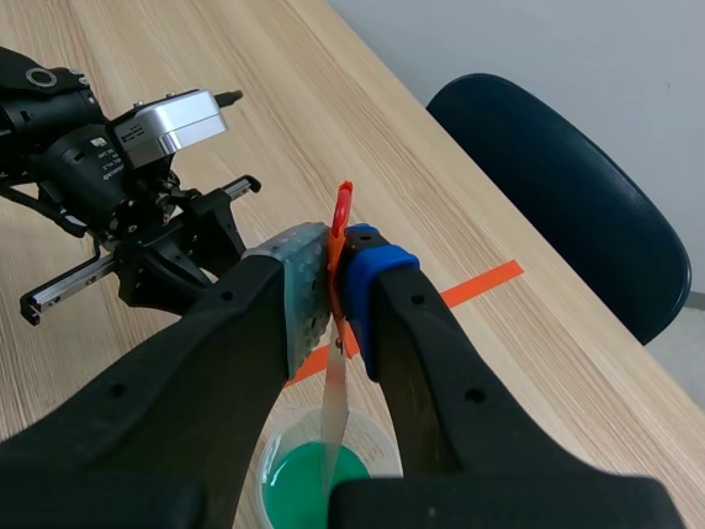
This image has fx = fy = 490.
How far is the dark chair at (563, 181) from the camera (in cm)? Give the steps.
Real size ≈ 40.5 cm
Endpoints: (466, 75), (680, 308)
Size in pixels = √((680 - 466)² + (308 - 75)²) = 316 px
Distance from the camera = focal length × real size / size in pixels = 490 × 40.5 / 316 = 62.8 cm
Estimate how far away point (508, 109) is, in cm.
65.9
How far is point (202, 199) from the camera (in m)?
0.295
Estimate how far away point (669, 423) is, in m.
0.472
